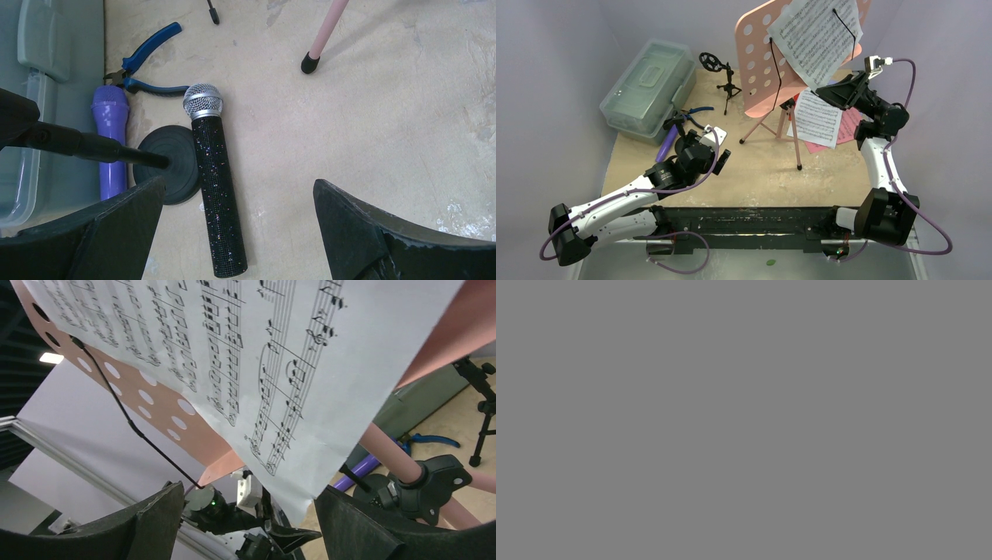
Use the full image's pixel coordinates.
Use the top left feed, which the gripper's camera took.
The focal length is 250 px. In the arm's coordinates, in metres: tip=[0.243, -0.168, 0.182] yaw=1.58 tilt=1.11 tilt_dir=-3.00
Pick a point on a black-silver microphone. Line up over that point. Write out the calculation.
Black-silver microphone: at (219, 192)
Spot straight below the gripper: (282, 195)
Gap right in the image ≈ -0.067 m
Gap up in the image ≈ 0.003 m
Image right, in the arm's axes = (cos(yaw), sin(yaw)) = (cos(1.58), sin(1.58)) = (-0.009, 1.000)
Image up, in the arm's axes = (-sin(yaw), cos(yaw)) = (-1.000, -0.009)
Move = gap right · image right + gap up · image up = -0.067 · (-0.009, 1.000) + 0.003 · (-1.000, -0.009) = (-0.002, -0.067) m
Goal = tip + move = (0.243, -0.168) + (-0.002, -0.067) = (0.241, -0.235) m
Length of the move = √((-0.002)² + (-0.067)²) = 0.067 m
Lined up before moving (within 0.02 m)? 0.067 ≥ 0.02, so no
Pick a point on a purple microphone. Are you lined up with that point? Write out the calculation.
Purple microphone: at (111, 121)
Spot straight below the gripper: (282, 195)
Gap right in the image ≈ -0.227 m
Gap up in the image ≈ 0.100 m
Image right, in the arm's axes = (cos(yaw), sin(yaw)) = (cos(1.58), sin(1.58)) = (-0.009, 1.000)
Image up, in the arm's axes = (-sin(yaw), cos(yaw)) = (-1.000, -0.009)
Move = gap right · image right + gap up · image up = -0.227 · (-0.009, 1.000) + 0.100 · (-1.000, -0.009) = (-0.098, -0.228) m
Goal = tip + move = (0.243, -0.168) + (-0.098, -0.228) = (0.145, -0.396) m
Length of the move = √((-0.098)² + (-0.228)²) = 0.248 m
Lined up (within 0.02 m)? 0.248 ≥ 0.02, so no
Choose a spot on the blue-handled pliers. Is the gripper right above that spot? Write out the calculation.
Blue-handled pliers: at (143, 58)
Spot straight below the gripper: (282, 195)
Gap right in the image ≈ -0.211 m
Gap up in the image ≈ 0.214 m
Image right, in the arm's axes = (cos(yaw), sin(yaw)) = (cos(1.58), sin(1.58)) = (-0.009, 1.000)
Image up, in the arm's axes = (-sin(yaw), cos(yaw)) = (-1.000, -0.009)
Move = gap right · image right + gap up · image up = -0.211 · (-0.009, 1.000) + 0.214 · (-1.000, -0.009) = (-0.212, -0.213) m
Goal = tip + move = (0.243, -0.168) + (-0.212, -0.213) = (0.031, -0.381) m
Length of the move = √((-0.212)² + (-0.213)²) = 0.301 m
Lined up (within 0.02 m)? 0.301 ≥ 0.02, so no
